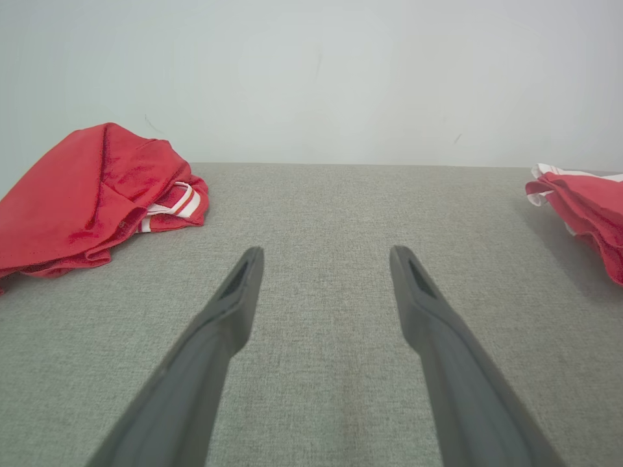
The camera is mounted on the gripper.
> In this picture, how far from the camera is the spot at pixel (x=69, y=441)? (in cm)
15.8 cm
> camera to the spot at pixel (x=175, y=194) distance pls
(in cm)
32.1 cm
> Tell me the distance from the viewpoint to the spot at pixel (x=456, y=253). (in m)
0.260 m
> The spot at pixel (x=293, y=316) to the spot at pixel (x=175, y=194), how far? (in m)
0.191 m
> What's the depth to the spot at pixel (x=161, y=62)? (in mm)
552 mm
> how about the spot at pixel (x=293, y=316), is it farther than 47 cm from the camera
no
